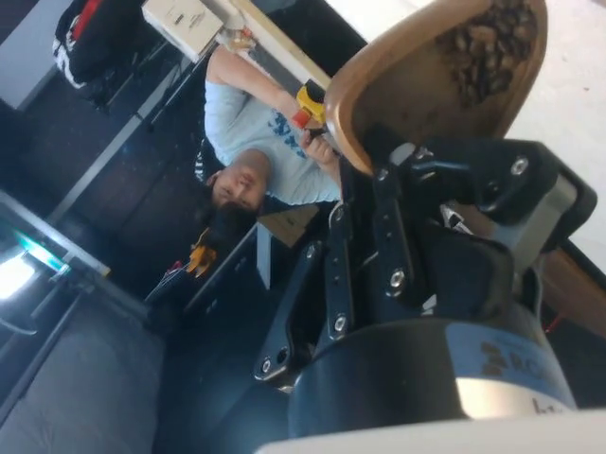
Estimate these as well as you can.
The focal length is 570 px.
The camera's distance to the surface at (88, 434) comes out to 298 centimeters.
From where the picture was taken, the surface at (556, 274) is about 116 centimeters away.
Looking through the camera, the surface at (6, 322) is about 318 centimeters away.
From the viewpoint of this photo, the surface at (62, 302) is 414 centimeters away.
